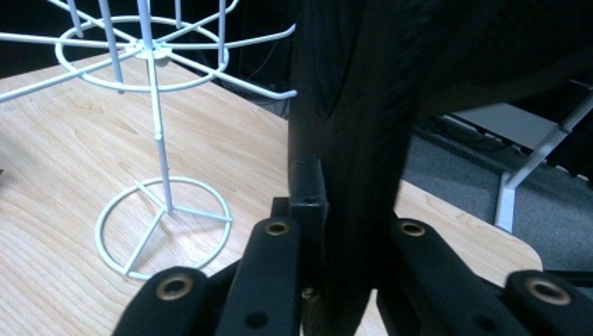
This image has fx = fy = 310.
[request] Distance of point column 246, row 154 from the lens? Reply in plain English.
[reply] From the lens, point column 246, row 154 is about 45.0 cm away.
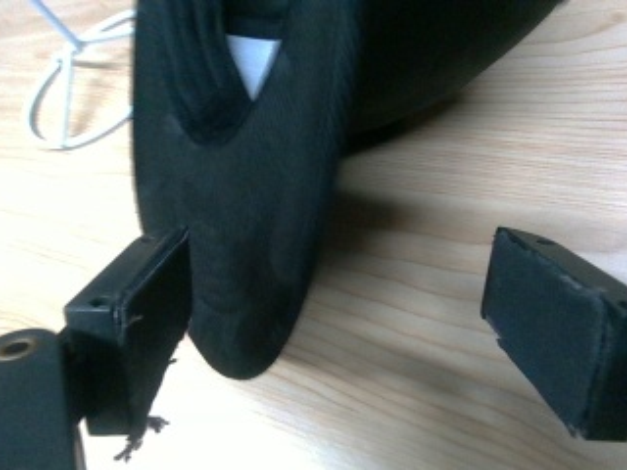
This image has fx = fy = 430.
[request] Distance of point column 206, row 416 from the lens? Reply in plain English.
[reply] From the lens, point column 206, row 416 is about 15.8 cm away.
